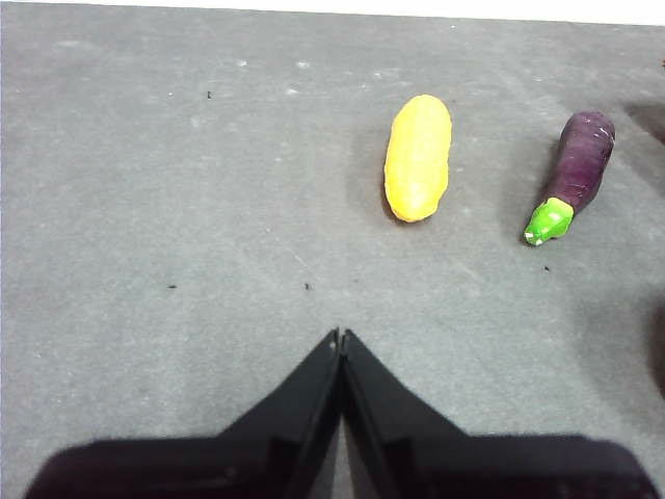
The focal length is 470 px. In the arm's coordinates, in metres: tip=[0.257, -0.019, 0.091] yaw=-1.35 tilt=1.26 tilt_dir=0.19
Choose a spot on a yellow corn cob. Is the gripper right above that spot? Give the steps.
Yellow corn cob: at (421, 132)
Spot straight below the gripper: (325, 485)
Offset right in the picture ≈ 0.058 m
Offset up in the picture ≈ 0.214 m
Picture right, in the arm's axes = (cos(yaw), sin(yaw)) = (cos(-1.35), sin(-1.35)) = (0.219, -0.976)
Picture up, in the arm's axes = (-sin(yaw), cos(yaw)) = (0.976, 0.219)
Move = offset right × picture right + offset up × picture up = 0.058 × (0.219, -0.976) + 0.214 × (0.976, 0.219) = (0.222, -0.010) m
New position = tip + move = (0.257, -0.019) + (0.222, -0.010) = (0.479, -0.029) m
Distance to move = √(0.222² + (-0.010)²) = 0.222 m
Lined up (within 0.02 m)? 0.222 ≥ 0.02, so no
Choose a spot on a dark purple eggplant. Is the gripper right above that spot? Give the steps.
Dark purple eggplant: at (587, 135)
Spot straight below the gripper: (325, 485)
Offset right in the picture ≈ 0.183 m
Offset up in the picture ≈ 0.232 m
Picture right, in the arm's axes = (cos(yaw), sin(yaw)) = (cos(-1.35), sin(-1.35)) = (0.219, -0.976)
Picture up, in the arm's axes = (-sin(yaw), cos(yaw)) = (0.976, 0.219)
Move = offset right × picture right + offset up × picture up = 0.183 × (0.219, -0.976) + 0.232 × (0.976, 0.219) = (0.267, -0.128) m
New position = tip + move = (0.257, -0.019) + (0.267, -0.128) = (0.524, -0.147) m
Distance to move = √(0.267² + (-0.128)²) = 0.296 m
Lined up (within 0.02 m)? 0.296 ≥ 0.02, so no
